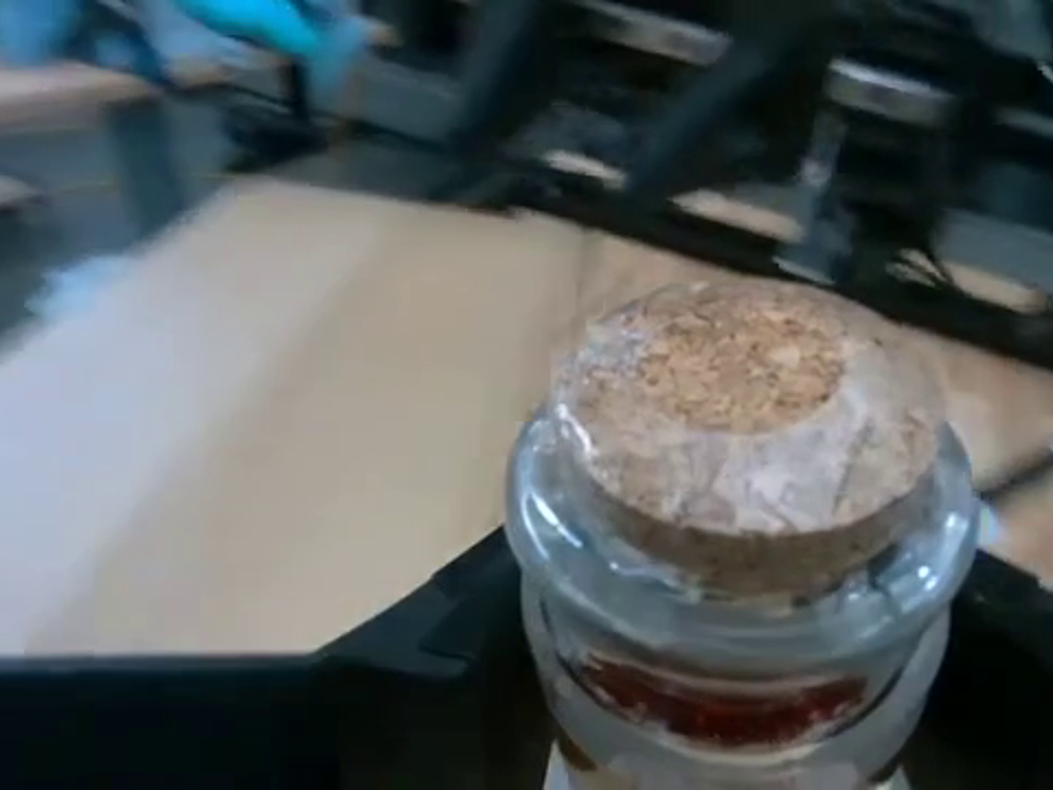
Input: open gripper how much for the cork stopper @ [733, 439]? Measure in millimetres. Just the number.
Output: 33
